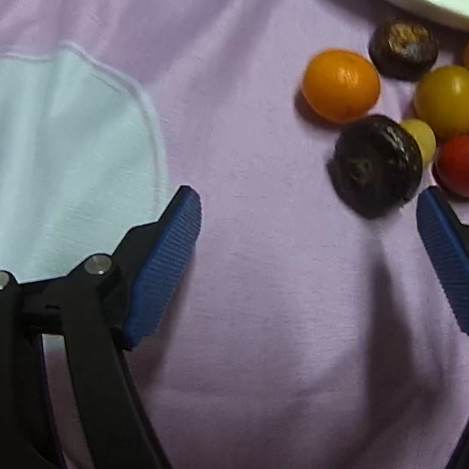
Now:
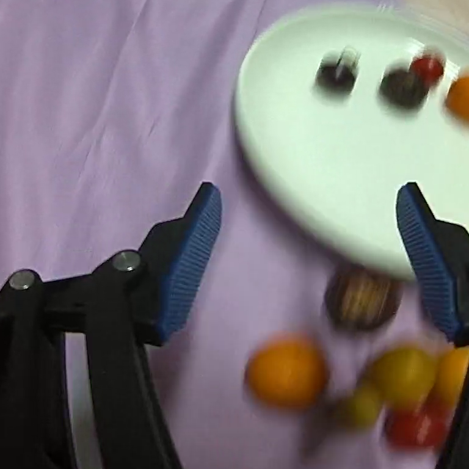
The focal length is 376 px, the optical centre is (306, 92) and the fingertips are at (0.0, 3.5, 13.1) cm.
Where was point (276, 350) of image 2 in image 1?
[334, 51]
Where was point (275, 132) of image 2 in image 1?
out of view
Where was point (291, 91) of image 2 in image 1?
out of view
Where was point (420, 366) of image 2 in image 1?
[464, 83]
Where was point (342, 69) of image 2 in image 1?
out of view
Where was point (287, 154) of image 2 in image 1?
out of view
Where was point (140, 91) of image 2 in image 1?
out of view
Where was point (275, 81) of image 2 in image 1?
out of view
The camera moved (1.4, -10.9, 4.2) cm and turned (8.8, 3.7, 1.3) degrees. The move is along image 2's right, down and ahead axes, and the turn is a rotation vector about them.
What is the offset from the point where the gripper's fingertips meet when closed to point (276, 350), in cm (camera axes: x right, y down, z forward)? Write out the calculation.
In image 1: (334, 51)
Lens distortion: too large to triangulate
Depth by eye ≈ 14.0 cm
Right of the camera ≈ -1.4 cm
Down from the camera ≈ 11.6 cm
Offset = (right, down, depth) - fingertips = (-1.4, 11.6, 14.0) - (0.0, 3.5, 13.1) = (-1.4, 8.1, 0.9) cm
Between the fingers? no
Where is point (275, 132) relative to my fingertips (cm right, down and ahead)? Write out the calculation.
In image 1: out of view, so can't triangulate
Depth by eye ≈ 25.1 cm
Right of the camera = (x - centre x) × depth / focal length = (275 - 306) × 25.1 / 376 = -2.1 cm
Down from the camera = (y - centre y) × depth / focal length = (132 - 92) × 25.1 / 376 = 2.7 cm
Offset = (right, down, depth) - fingertips = (-2.1, 2.7, 25.1) - (0.0, 3.5, 13.1) = (-2.1, -0.8, 12.0) cm
Between the fingers? no
